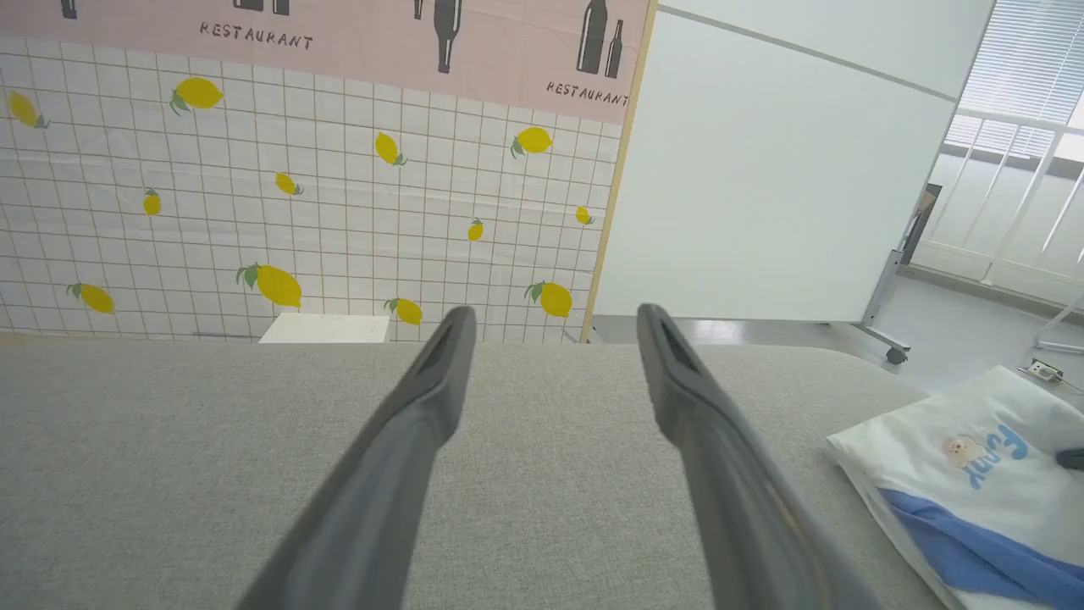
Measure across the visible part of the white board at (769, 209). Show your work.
True span ~ 78.9 cm
Endpoints: (744, 317), (807, 54)
Span in pixels = sqrt((807 - 744)**2 + (317 - 54)**2) = 270 px
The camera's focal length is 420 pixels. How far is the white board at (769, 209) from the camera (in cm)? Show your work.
Depth = focal length * true span / span in pixels = 420 * 78.9 / 270 = 122.7 cm
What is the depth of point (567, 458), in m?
0.301
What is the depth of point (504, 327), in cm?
102.3
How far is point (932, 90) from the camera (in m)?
1.215
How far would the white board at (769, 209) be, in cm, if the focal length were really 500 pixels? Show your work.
Depth = focal length * true span / span in pixels = 500 * 78.9 / 270 = 146.1 cm
